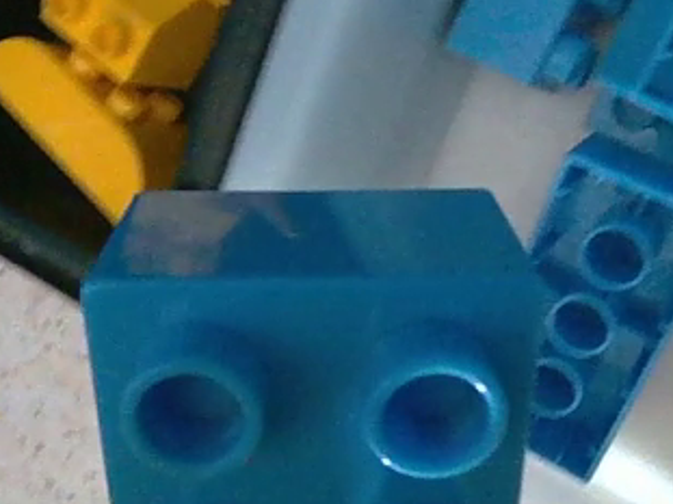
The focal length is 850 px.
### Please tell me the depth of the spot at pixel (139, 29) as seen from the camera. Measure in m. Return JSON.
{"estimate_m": 0.202}

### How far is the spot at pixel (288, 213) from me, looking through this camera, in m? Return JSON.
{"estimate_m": 0.068}

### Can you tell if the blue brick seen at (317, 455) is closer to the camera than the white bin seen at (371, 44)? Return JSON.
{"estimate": true}

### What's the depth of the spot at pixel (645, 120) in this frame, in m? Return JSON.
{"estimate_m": 0.163}

